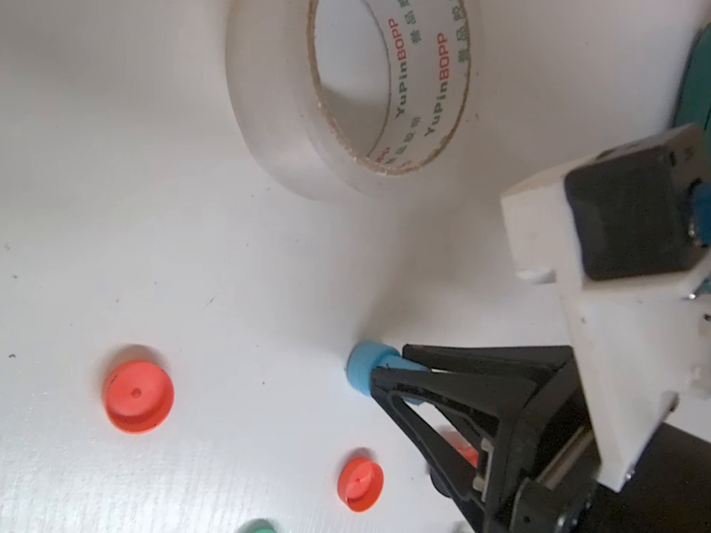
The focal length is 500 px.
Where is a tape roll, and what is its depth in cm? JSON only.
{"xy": [352, 64], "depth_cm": 22.7}
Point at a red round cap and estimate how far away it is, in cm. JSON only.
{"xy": [141, 387], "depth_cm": 19.8}
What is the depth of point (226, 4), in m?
0.19
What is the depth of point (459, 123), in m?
0.21
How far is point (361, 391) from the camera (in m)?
0.26
